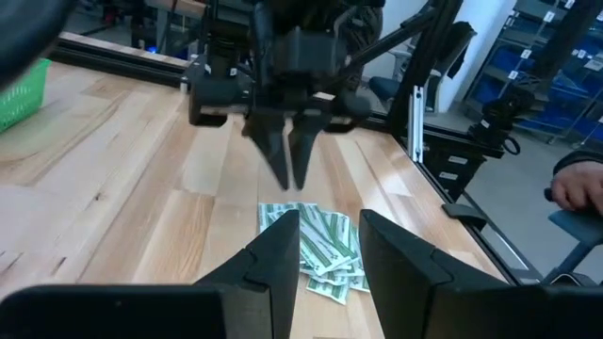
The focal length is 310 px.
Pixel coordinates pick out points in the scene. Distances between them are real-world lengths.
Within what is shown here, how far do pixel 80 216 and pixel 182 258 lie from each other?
0.310 feet

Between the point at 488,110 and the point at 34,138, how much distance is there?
0.783 meters

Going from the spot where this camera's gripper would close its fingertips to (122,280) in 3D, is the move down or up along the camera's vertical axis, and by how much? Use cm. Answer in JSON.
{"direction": "down", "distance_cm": 5.7}

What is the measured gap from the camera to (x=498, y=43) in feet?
11.942

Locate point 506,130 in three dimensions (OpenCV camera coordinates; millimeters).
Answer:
(442, -92, 659)

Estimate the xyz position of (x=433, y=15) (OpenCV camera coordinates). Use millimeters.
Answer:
(222, -268, 516)

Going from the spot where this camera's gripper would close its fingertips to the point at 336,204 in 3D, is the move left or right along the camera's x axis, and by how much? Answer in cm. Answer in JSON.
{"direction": "right", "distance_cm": 3.0}

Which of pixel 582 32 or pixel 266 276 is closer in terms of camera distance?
pixel 266 276

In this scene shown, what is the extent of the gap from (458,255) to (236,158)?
288 mm

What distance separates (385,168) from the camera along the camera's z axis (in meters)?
0.492

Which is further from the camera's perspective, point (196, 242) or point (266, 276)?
point (196, 242)

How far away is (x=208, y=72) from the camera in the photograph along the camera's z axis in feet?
1.784

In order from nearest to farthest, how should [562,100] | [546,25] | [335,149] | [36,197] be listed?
1. [36,197]
2. [335,149]
3. [546,25]
4. [562,100]

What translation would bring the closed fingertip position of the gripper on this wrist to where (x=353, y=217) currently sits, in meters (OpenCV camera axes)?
(0.048, 0.032, 0.243)

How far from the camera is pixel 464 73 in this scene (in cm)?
369.0

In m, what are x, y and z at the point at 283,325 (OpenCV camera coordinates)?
(-0.005, 0.037, 0.073)

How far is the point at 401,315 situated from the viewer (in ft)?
0.238

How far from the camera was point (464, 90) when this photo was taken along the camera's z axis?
3.942 m

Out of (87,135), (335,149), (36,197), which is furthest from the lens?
(335,149)

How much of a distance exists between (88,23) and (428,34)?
13.182ft

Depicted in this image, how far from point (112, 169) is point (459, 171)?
0.661m

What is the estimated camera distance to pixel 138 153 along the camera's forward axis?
347 millimetres

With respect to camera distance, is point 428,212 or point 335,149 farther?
point 335,149

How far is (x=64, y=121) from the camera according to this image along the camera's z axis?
0.361 meters

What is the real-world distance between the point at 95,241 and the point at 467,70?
426.9cm

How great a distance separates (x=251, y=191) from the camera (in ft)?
1.124

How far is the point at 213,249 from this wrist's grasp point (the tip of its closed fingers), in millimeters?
179
